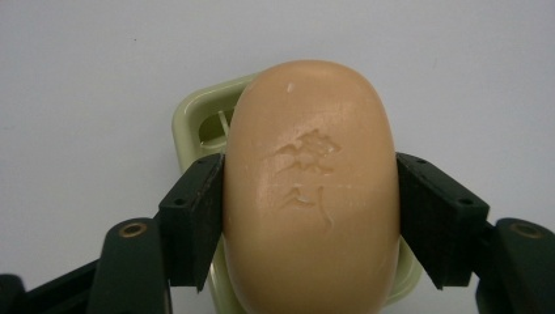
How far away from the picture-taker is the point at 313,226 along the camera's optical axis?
0.244ft

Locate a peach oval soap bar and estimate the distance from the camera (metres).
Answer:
(310, 190), 0.077 metres

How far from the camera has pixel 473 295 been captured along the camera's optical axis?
125mm

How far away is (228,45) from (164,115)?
69 mm

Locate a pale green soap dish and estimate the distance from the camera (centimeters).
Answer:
(195, 123), 14.6 centimeters

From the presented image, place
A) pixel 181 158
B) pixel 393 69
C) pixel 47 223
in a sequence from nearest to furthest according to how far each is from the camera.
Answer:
pixel 181 158 → pixel 47 223 → pixel 393 69

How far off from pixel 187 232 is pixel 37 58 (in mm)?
222

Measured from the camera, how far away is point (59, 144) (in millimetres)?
172

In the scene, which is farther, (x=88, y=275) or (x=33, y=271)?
(x=33, y=271)

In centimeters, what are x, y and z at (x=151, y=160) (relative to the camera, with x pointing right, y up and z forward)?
(-7.4, -0.2, 16.6)

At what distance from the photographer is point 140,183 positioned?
6.29 inches

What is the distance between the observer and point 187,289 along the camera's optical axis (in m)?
0.14

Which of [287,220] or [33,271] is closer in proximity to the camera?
[287,220]

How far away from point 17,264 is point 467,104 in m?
0.27

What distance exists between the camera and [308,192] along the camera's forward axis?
7.7cm

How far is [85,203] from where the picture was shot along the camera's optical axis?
0.510 ft

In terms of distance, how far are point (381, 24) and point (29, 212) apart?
0.832 ft

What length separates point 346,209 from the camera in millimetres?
76

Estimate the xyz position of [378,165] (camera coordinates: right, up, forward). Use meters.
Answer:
(0.029, -0.002, 0.081)
